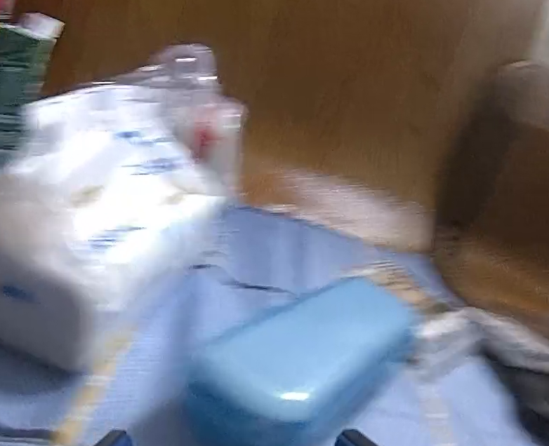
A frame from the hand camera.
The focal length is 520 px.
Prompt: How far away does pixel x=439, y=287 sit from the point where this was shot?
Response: 0.424 metres

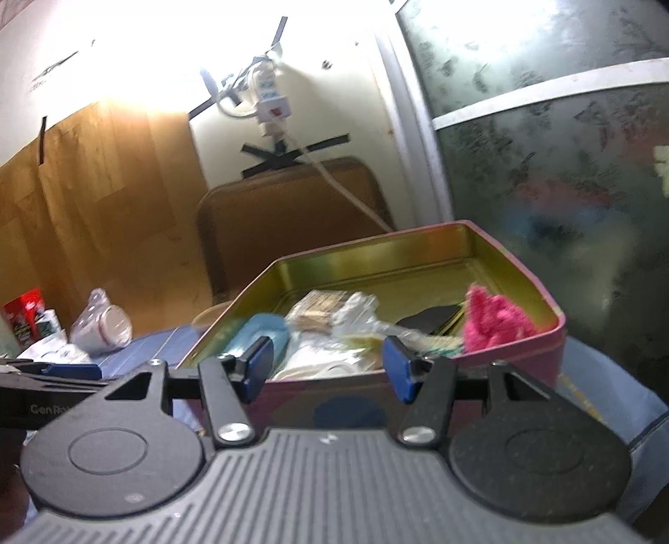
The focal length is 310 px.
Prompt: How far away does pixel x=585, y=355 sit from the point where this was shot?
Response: 0.218 metres

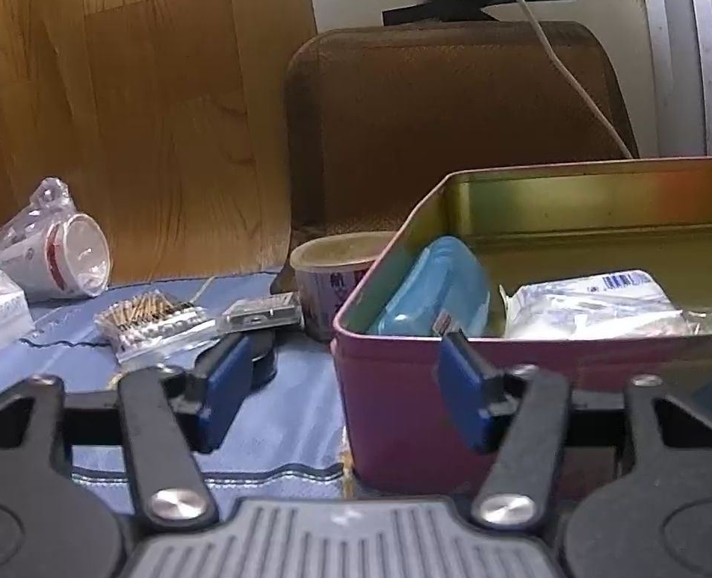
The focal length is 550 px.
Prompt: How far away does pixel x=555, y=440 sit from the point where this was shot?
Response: 0.075 metres

